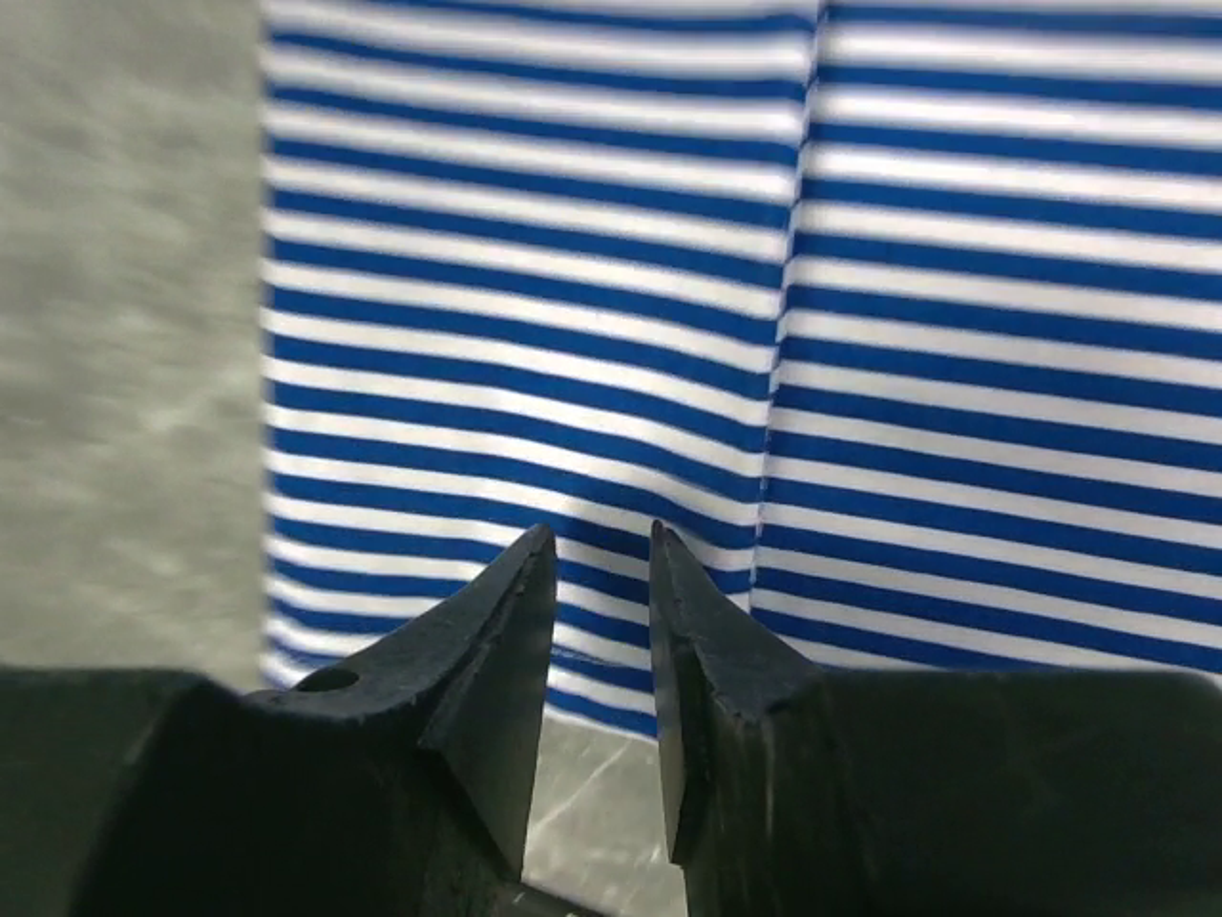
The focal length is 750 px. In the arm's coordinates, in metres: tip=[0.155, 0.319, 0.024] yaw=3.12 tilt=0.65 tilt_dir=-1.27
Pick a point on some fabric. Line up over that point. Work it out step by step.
Fabric: at (842, 291)
Spot straight below the gripper: (617, 523)
Error right in the picture ≈ 0.044 m
Error up in the picture ≈ 0.050 m
Picture right, in the arm's axes = (cos(yaw), sin(yaw)) = (cos(3.12), sin(3.12)) = (-1.000, 0.022)
Picture up, in the arm's axes = (-sin(yaw), cos(yaw)) = (-0.022, -1.000)
Move = error right × picture right + error up × picture up = 0.044 × (-1.000, 0.022) + 0.050 × (-0.022, -1.000) = (-0.045, -0.049) m
Target = tip + move = (0.155, 0.319) + (-0.045, -0.049) = (0.110, 0.270) m
Distance to move = √((-0.045)² + (-0.049)²) = 0.067 m
Lined up already (within 0.02 m)? 0.067 ≥ 0.02, so no
